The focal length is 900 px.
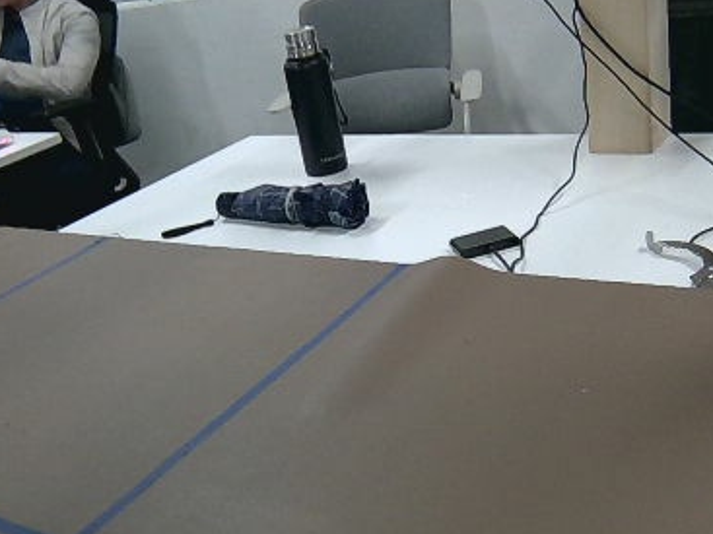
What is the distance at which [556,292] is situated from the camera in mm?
710

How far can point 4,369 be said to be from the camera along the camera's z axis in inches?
30.36

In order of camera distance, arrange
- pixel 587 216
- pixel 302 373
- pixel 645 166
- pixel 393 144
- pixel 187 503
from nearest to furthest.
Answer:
pixel 187 503
pixel 302 373
pixel 587 216
pixel 645 166
pixel 393 144

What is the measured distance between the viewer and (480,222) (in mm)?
1159

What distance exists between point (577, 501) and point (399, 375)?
18.9 cm

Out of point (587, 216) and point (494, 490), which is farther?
point (587, 216)

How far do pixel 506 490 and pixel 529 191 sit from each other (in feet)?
2.557

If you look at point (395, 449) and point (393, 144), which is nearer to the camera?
point (395, 449)

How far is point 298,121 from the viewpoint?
57.05 inches

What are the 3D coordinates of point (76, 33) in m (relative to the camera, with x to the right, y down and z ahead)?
(-0.852, -0.709, 2.817)

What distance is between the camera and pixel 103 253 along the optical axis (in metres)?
0.994

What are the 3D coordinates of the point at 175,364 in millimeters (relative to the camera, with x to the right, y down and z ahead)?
(-145, 79, 723)

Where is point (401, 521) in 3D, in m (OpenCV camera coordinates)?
(0.025, 0.142, 0.492)

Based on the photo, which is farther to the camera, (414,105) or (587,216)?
(414,105)

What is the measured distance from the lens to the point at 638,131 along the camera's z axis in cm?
126.9

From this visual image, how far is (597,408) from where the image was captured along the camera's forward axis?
55.4cm

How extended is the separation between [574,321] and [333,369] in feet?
0.601

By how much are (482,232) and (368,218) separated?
0.197 metres

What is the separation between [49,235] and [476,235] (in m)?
0.514

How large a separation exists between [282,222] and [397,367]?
66.3 cm

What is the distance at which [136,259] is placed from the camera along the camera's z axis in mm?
961

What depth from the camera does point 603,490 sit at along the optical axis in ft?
1.587

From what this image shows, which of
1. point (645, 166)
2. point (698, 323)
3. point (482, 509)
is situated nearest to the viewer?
point (482, 509)
